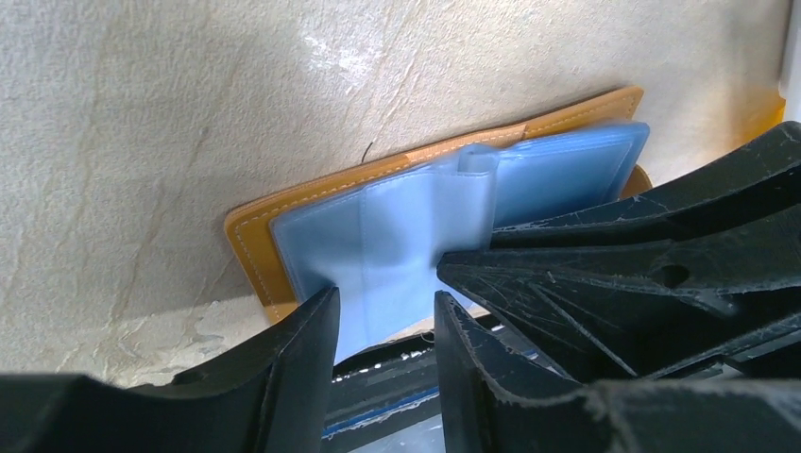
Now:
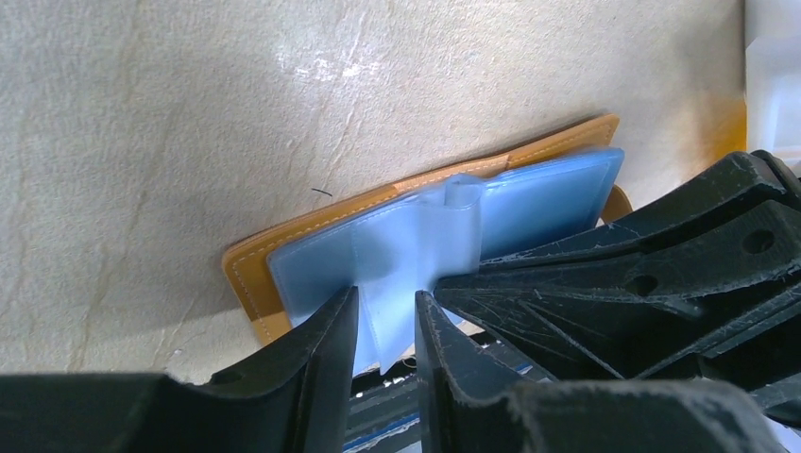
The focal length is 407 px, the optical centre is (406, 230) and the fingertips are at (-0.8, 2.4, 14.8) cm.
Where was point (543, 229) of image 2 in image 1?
[561, 201]
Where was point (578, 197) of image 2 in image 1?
[598, 172]
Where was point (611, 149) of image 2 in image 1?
[635, 124]
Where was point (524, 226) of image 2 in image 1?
[541, 196]
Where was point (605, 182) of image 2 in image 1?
[627, 158]
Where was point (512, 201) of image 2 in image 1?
[528, 172]
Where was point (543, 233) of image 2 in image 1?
[561, 204]
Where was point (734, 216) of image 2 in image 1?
[787, 203]
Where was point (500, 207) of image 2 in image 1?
[515, 177]
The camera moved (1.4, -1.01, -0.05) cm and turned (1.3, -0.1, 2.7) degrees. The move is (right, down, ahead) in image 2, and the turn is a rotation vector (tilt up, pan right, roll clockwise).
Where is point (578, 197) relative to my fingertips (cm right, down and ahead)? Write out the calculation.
Match in image 1: (598, 172)
Lens distortion: small
Corrected for the turn = (598, 172) rotated by (-1.3, 0.1, -2.7) degrees = (596, 172)
Shift in y = 172 - 197 = -25 px
Pixels from centre = 172 - 230 = -58 px
Depth = (focal length * move down - pixels from centre * move ahead) / shift = (407 * (-1.01) - (-58) * (-0.05)) / (-25) = (-411.07 - 2.9) / (-25) = -413.97 / (-25) = 16.6 cm
Right of the camera = (x - centre x) * depth / focal length = (578 - 406) * 16.6 / 407 = 7.0 cm
Down from the camera = (y - centre y) * depth / focal length = (197 - 230) * 16.6 / 407 = -1.3 cm
Offset = (right, down, depth) - fingertips = (7.0, -1.3, 16.6) - (-0.8, 2.4, 14.8) = (7.8, -3.7, 1.8) cm
Between the fingers? no
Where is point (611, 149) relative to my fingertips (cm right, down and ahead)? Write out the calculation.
Match in image 1: (635, 124)
Lens distortion: small
Corrected for the turn = (635, 124) rotated by (-1.3, 0.1, -2.7) degrees = (630, 123)
Shift in y = 123 - 149 = -26 px
Pixels from centre = 123 - 230 = -107 px
Depth = (focal length * move down - pixels from centre * move ahead) / shift = (407 * (-1.01) - (-107) * (-0.05)) / (-26) = (-411.07 - 5.35) / (-26) = -416.42 / (-26) = 16.0 cm
Right of the camera = (x - centre x) * depth / focal length = (611 - 406) * 16.0 / 407 = 8.1 cm
Down from the camera = (y - centre y) * depth / focal length = (149 - 230) * 16.0 / 407 = -3.2 cm
Offset = (right, down, depth) - fingertips = (8.1, -3.2, 16.0) - (-0.8, 2.4, 14.8) = (8.9, -5.6, 1.2) cm
Between the fingers? no
